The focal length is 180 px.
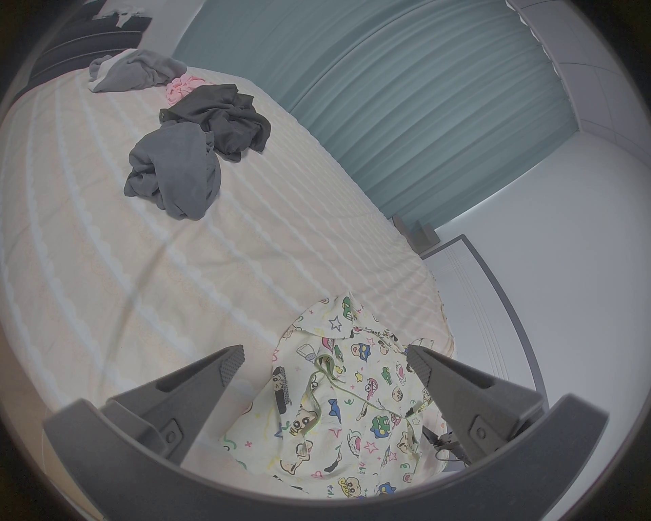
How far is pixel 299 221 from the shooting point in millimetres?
436

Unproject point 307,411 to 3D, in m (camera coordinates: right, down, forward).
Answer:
(-0.025, 0.216, 0.201)

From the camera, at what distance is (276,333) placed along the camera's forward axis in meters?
0.25

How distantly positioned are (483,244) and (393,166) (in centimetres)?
95.1

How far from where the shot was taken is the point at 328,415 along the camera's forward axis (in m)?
0.20

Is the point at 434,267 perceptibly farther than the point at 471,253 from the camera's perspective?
Yes

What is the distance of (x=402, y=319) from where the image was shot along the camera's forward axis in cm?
56.9

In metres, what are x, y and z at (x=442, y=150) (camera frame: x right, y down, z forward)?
(0.976, -0.912, 1.131)

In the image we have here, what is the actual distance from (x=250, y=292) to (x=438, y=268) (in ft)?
4.51

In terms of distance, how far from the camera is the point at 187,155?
19.2 centimetres

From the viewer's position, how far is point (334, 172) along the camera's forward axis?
91.3 cm

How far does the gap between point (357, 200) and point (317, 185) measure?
38.0 centimetres

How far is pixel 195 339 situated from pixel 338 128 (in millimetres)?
1589

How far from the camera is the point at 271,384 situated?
191 millimetres

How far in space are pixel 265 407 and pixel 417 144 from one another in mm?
1713

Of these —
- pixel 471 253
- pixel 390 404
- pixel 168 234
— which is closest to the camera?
pixel 168 234

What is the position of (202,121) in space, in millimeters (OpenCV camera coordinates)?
(-253, -287, 255)

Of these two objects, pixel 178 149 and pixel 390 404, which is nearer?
pixel 178 149

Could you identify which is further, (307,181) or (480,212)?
(480,212)

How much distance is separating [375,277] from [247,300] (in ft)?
1.49

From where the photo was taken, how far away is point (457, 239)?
122.1 centimetres

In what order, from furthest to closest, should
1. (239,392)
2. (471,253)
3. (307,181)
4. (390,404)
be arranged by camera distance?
(471,253) > (307,181) > (390,404) > (239,392)

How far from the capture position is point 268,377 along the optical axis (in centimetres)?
20.4
